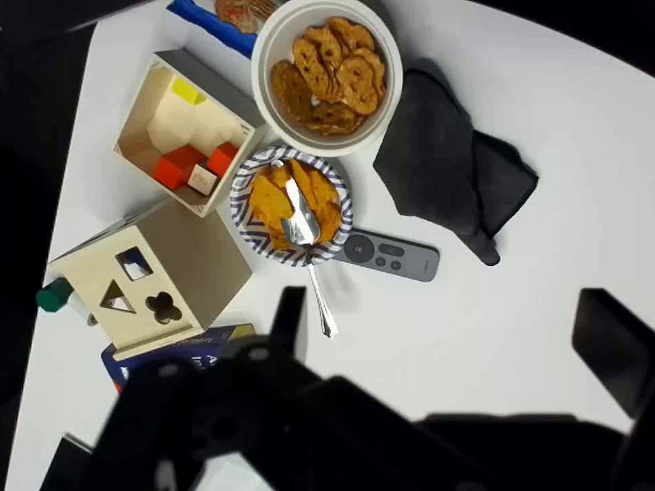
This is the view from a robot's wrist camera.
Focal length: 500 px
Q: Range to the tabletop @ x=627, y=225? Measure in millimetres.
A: Approximately 532 millimetres
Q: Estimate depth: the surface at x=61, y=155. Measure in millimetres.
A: Approximately 1545 millimetres
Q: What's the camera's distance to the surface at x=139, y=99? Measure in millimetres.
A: Approximately 567 millimetres
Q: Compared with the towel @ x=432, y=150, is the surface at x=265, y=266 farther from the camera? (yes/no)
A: Yes
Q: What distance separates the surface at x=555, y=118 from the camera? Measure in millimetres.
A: Approximately 506 millimetres
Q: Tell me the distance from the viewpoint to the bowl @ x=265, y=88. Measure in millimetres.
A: Approximately 520 millimetres
